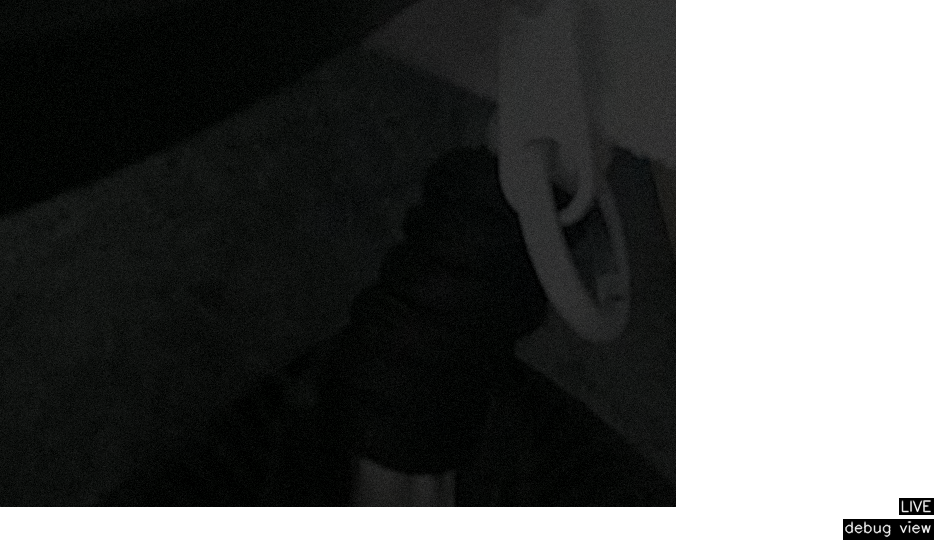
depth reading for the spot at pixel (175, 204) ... 8.4 in
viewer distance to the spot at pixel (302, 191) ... 8.3 in
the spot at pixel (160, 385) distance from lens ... 8.3 in
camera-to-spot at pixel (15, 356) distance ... 8.4 in
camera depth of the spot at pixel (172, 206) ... 8.4 in
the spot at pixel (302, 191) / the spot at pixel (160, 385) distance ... 1.8 in
